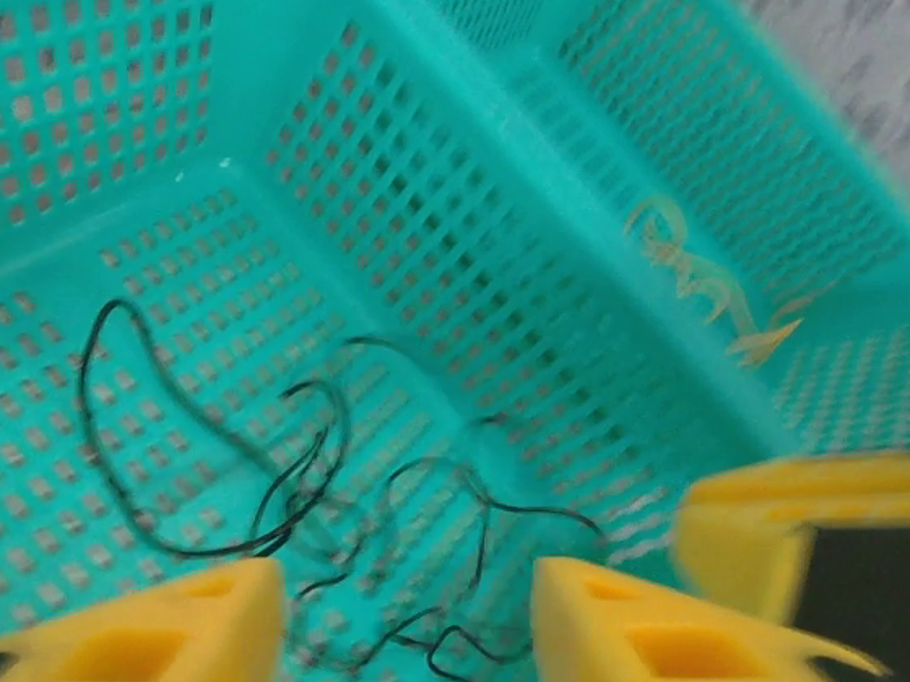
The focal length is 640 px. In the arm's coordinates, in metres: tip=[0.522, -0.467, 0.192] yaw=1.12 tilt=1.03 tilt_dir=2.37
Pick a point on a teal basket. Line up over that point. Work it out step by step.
Teal basket: pixel (82, 109)
Going straight down, the gripper lands at: (196, 655)
Error right in the image ≈ -0.076 m
Error up in the image ≈ 0.166 m
Image right, in the arm's axes = (cos(yaw), sin(yaw)) = (cos(1.12), sin(1.12)) = (0.436, 0.900)
Image up, in the arm's axes = (-sin(yaw), cos(yaw)) = (-0.900, 0.436)
Move = error right * image right + error up * image up = -0.076 * (0.436, 0.900) + 0.166 * (-0.900, 0.436) = (-0.183, 0.004) m
Goal = tip + move = (0.522, -0.467) + (-0.183, 0.004) = (0.339, -0.463) m
Length of the move = sqrt((-0.183)^2 + 0.004^2) = 0.183 m
Lined up before moving (within 0.02 m)? 0.183 >= 0.02, so no
